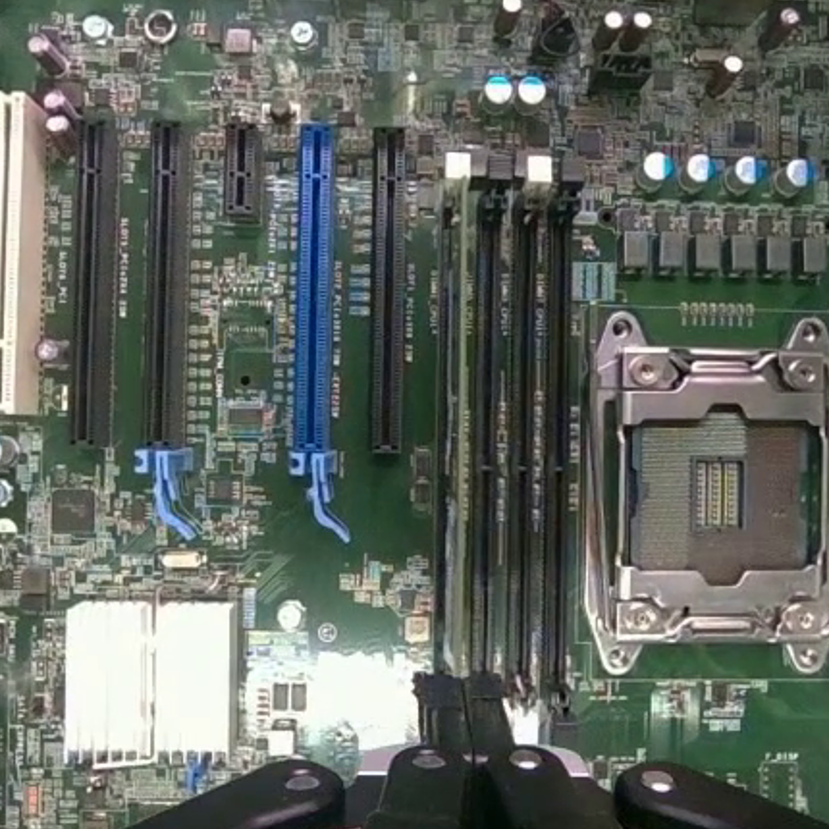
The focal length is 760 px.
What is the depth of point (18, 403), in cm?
20.2
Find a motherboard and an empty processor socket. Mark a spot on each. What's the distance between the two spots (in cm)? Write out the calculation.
Motherboard: pixel (274, 527), depth ~ 21.6 cm
Empty processor socket: pixel (716, 496), depth ~ 21.9 cm
Gap in the image plane ~ 12.7 cm
Depth gap = 21.9 - 21.6 = 0.3 cm
Total distance = sqrt(gap in the image plane**2 + depth gap**2) = sqrt(12.7**2 + 0.3**2) = 12.7 cm
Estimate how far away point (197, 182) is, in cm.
21.8
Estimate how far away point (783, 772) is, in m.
0.22
